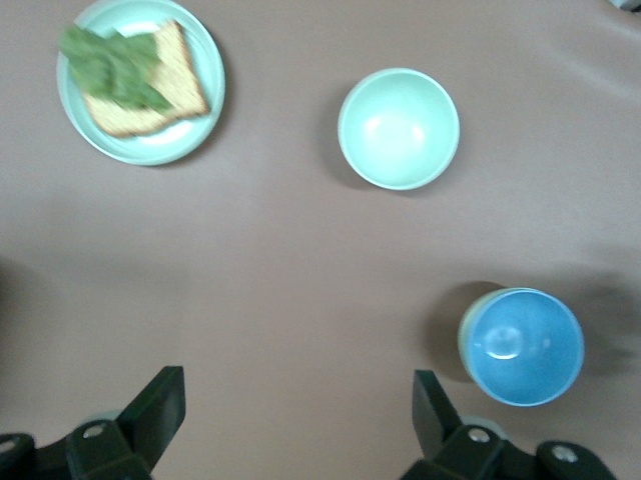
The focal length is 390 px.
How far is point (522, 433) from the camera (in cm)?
51.9
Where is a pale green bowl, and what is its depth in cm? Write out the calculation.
Location: (398, 127)
Opposite edges: (351, 90), (446, 168)
Span in the image = sqrt((446 - 351)^2 + (168 - 90)^2) = 123 px
Real span ≈ 14.0 cm
Depth = focal length * real span / span in the image = 390 * 14.0 / 123 = 44.4 cm
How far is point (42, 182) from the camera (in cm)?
50.5
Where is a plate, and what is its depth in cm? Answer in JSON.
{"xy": [209, 64], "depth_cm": 47.4}
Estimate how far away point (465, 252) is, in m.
0.502
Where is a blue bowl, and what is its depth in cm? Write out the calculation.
Location: (524, 345)
Opposite edges: (521, 288), (521, 406)
Span in the image = 406 - 288 = 118 px
Real span ≈ 13.6 cm
Depth = focal length * real span / span in the image = 390 * 13.6 / 118 = 44.9 cm
